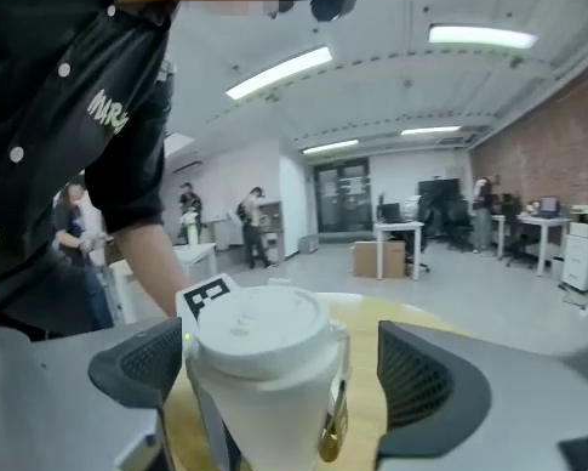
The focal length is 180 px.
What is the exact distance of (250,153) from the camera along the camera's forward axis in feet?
13.43

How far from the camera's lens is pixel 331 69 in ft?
6.48

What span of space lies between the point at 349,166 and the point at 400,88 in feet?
9.97

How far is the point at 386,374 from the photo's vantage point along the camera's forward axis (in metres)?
0.11

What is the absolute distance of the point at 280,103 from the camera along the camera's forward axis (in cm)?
273.4

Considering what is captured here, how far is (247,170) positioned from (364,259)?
3249 mm

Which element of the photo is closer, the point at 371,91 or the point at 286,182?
the point at 371,91

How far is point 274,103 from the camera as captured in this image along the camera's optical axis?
2715 millimetres

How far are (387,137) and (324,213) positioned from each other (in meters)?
2.81

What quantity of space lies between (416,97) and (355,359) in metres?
4.05

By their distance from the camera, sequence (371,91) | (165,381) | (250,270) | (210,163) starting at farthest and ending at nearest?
(210,163)
(250,270)
(371,91)
(165,381)

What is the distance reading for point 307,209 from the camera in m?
5.43

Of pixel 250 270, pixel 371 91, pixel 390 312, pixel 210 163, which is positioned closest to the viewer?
pixel 390 312

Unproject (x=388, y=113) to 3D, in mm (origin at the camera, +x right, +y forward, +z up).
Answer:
(1972, 3142, 2454)

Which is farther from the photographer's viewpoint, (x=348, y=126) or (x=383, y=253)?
(x=348, y=126)

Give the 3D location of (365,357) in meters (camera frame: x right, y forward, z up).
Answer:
(0.127, 0.278, -0.211)

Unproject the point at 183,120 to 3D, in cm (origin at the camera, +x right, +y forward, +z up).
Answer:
(-201.6, 271.0, 214.9)

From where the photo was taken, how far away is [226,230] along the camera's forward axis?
14.738 feet

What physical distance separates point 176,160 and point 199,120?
222.5cm

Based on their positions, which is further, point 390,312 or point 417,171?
point 417,171

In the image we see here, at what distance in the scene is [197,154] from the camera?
4346 millimetres

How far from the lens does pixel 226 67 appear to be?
67.46 inches

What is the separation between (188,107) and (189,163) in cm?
242.4
